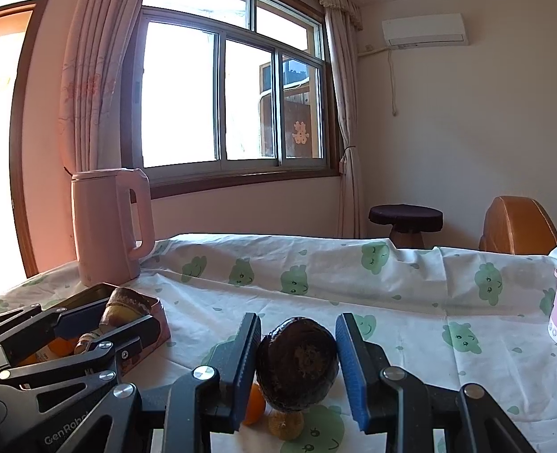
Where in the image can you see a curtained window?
[226,90]

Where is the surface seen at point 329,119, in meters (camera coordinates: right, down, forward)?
(0.437, -0.961, 2.290)

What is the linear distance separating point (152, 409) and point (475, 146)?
2.547 m

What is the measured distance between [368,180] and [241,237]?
2.273 metres

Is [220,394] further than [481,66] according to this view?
No

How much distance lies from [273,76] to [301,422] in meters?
2.086

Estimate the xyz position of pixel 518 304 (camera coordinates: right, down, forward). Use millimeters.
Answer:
(329, 99, 256)

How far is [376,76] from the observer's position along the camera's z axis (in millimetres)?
2249

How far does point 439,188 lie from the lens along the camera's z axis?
2102 mm

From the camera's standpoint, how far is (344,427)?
16.0 centimetres

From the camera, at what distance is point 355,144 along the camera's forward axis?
2282 mm

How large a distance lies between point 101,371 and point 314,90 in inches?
98.64

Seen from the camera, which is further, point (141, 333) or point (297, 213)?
point (297, 213)

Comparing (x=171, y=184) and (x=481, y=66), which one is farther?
(x=481, y=66)

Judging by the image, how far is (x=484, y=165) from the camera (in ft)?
5.885

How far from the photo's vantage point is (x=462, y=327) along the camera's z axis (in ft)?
0.851

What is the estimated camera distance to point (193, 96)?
1413 mm

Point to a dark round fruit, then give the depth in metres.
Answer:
(297, 364), 0.099 metres

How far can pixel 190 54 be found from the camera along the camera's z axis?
4.372 ft
